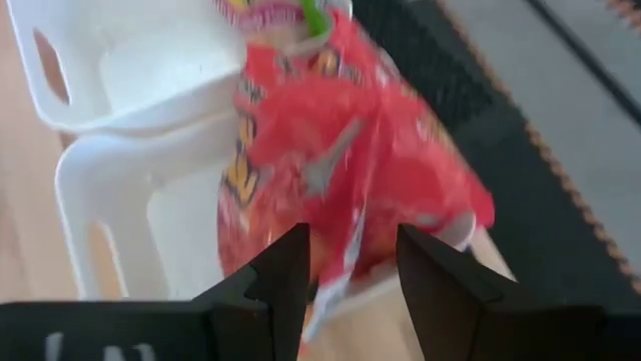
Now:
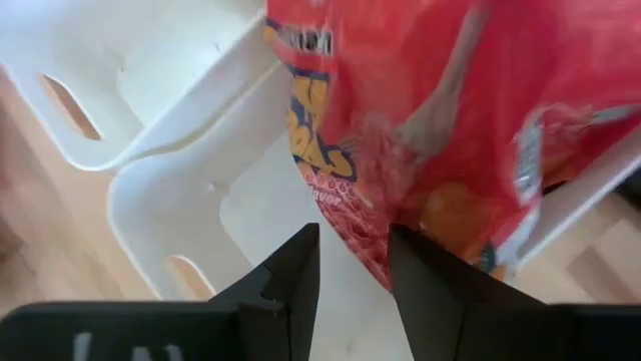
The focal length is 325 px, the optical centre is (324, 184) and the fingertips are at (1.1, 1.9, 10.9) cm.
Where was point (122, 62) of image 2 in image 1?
[112, 47]
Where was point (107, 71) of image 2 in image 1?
[96, 49]
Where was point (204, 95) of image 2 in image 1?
[175, 108]
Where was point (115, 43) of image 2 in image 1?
[113, 29]
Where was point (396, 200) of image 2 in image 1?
[269, 227]
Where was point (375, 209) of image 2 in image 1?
[248, 234]
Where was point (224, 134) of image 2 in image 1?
[177, 142]
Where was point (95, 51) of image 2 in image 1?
[93, 28]
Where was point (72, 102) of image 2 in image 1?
[56, 65]
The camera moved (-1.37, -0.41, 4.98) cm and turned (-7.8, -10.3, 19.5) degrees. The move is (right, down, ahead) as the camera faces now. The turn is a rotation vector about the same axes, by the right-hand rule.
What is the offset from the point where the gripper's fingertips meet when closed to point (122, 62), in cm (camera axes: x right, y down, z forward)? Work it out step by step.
In image 1: (112, 47)
Lens distortion: small, but the parallax is too slight for a reliable depth
Estimated depth ≈ 25.2 cm
Right of the camera ≈ -15.9 cm
Down from the camera ≈ -9.6 cm
Offset = (right, down, depth) - fingertips = (-15.9, -9.6, 25.2) - (1.1, 1.9, 10.9) = (-17.0, -11.5, 14.3) cm
Between the fingers? no
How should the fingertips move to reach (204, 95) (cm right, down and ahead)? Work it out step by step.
In image 1: (175, 108)
Lens distortion: small
With the camera's turn undone = (175, 108) rotated by (7.8, 10.3, -19.5) degrees = (214, 111)
Disparity in y = 111 - 95 = 16 px
Pixels from centre = 111 - 184 = -73 px
Depth = (focal length * move down - pixels from centre * move ahead) / disparity = (325 * (-0.41) - (-73) * 4.98) / 16 = (-133.25 - (-363.54)) / 16 = 230.29 / 16 = 14.4 cm
Right of the camera = (x - centre x) * depth / focal length = (204 - 324) * 14.4 / 325 = -5.3 cm
Down from the camera = (y - centre y) * depth / focal length = (95 - 184) * 14.4 / 325 = -3.9 cm
Offset = (right, down, depth) - fingertips = (-5.3, -3.9, 14.4) - (1.1, 1.9, 10.9) = (-6.4, -5.8, 3.5) cm
Between the fingers? no
